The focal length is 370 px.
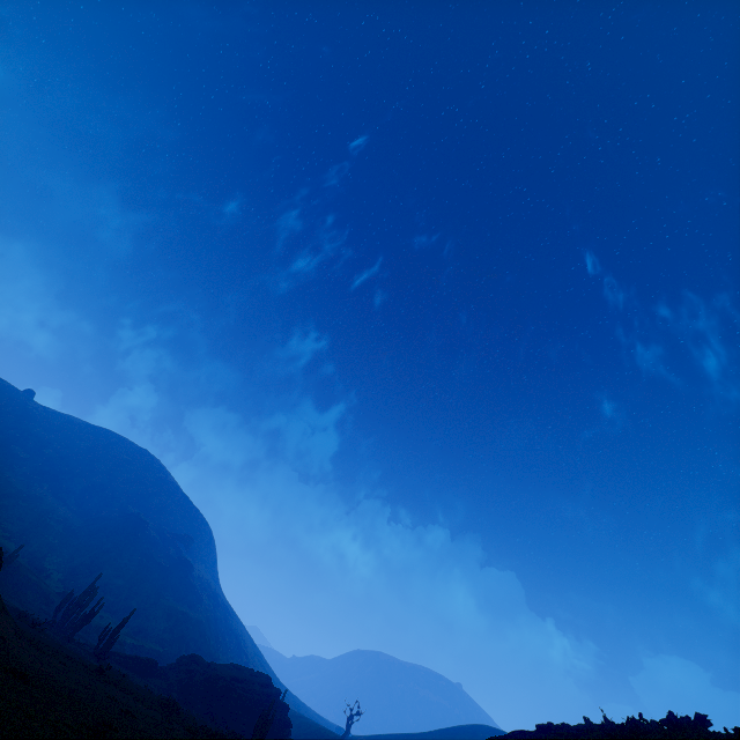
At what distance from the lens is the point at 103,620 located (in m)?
59.5

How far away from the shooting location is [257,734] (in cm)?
2650

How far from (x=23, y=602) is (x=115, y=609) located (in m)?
24.3

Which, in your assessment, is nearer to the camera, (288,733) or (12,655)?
(12,655)

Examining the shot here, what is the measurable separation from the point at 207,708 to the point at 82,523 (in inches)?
2478

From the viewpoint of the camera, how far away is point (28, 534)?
6512cm

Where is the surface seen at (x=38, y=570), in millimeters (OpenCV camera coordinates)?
(-53551, 32430, 59812)

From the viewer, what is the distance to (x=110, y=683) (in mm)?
19031

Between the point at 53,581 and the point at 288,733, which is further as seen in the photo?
the point at 53,581

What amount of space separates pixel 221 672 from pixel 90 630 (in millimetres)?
24630

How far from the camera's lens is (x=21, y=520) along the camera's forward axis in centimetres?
6644

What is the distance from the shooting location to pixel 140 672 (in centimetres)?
3628

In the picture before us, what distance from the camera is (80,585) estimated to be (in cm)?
6300

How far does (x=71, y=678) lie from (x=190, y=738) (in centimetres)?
500

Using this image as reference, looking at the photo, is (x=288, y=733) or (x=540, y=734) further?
(x=288, y=733)

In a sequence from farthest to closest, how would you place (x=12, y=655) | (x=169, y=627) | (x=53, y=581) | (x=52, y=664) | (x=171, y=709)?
(x=169, y=627) → (x=53, y=581) → (x=171, y=709) → (x=52, y=664) → (x=12, y=655)

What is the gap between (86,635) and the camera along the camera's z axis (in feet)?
156

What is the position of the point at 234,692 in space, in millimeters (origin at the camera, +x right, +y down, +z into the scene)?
(-13506, 32011, 36781)

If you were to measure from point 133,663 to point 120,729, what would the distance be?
36386 millimetres

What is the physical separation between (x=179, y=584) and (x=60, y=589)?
24.4m

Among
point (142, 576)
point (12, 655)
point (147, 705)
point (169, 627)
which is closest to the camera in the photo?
point (12, 655)

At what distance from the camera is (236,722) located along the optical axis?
35375 millimetres

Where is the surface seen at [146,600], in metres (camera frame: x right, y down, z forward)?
(-41.61, 42.90, 68.81)
